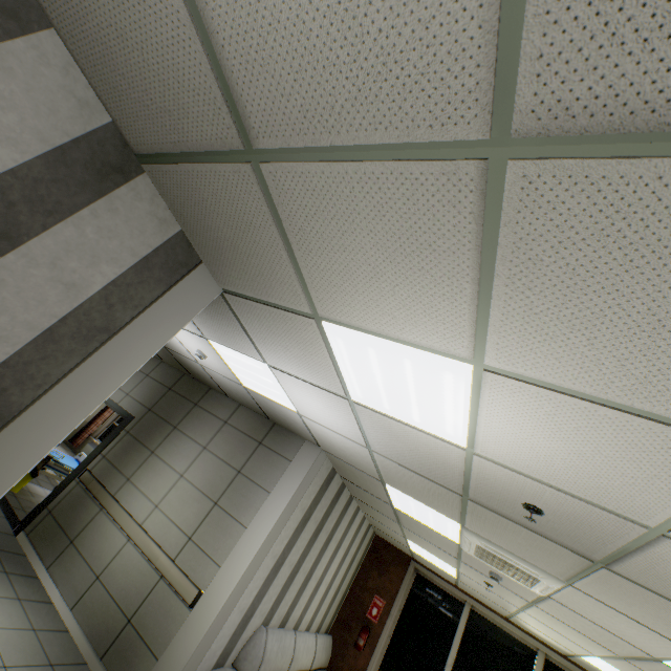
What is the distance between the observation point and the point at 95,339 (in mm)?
2049

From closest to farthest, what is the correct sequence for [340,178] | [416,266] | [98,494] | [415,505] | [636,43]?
[636,43], [340,178], [416,266], [415,505], [98,494]

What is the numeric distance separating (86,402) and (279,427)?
3367mm

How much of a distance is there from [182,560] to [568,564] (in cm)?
425

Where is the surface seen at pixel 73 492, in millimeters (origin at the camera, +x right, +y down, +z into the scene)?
(-4163, 2495, 5340)

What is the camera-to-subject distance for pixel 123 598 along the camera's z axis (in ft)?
13.5

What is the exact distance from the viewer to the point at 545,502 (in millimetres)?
2287

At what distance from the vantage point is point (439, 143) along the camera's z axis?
1015 millimetres

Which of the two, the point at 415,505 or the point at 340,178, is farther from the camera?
the point at 415,505

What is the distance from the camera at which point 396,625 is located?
7.25m

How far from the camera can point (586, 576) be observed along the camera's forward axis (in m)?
2.85

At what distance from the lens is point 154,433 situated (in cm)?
573

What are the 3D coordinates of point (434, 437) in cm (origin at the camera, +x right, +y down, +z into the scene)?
(74, 76, 250)

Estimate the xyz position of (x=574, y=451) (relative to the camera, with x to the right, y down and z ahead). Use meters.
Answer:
(1.22, 0.59, 1.72)

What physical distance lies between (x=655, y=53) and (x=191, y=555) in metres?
5.50

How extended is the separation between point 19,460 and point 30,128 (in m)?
1.73

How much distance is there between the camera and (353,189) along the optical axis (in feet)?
4.23

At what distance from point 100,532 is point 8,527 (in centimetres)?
166

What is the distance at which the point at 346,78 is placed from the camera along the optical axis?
1012 millimetres

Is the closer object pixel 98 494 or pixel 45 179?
pixel 45 179

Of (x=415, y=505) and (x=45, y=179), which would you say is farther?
(x=415, y=505)

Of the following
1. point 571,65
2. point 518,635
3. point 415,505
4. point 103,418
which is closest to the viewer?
point 571,65

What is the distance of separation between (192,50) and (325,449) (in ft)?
14.3
